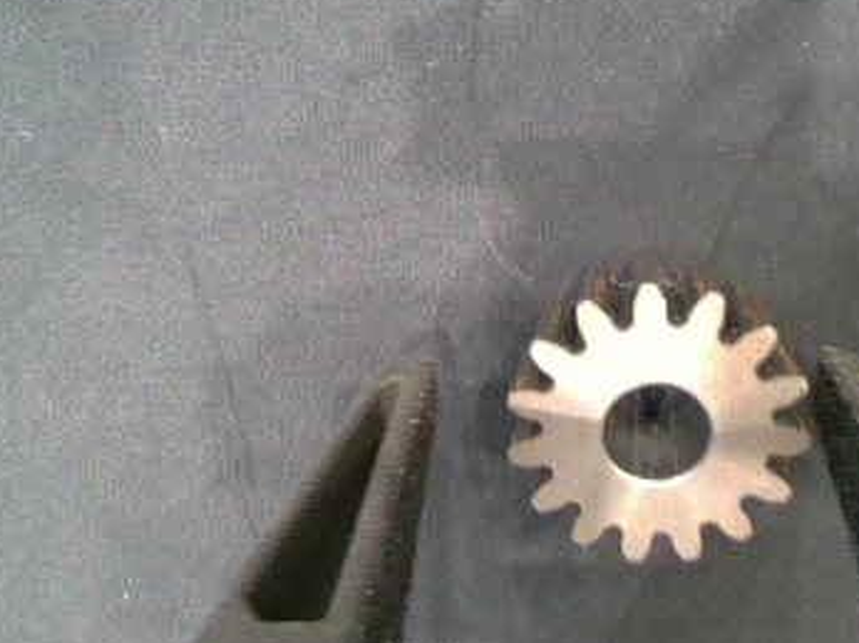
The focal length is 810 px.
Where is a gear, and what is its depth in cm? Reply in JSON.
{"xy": [656, 443], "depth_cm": 12.4}
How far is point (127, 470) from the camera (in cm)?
15.1
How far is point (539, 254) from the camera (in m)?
0.128
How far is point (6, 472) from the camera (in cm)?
15.4
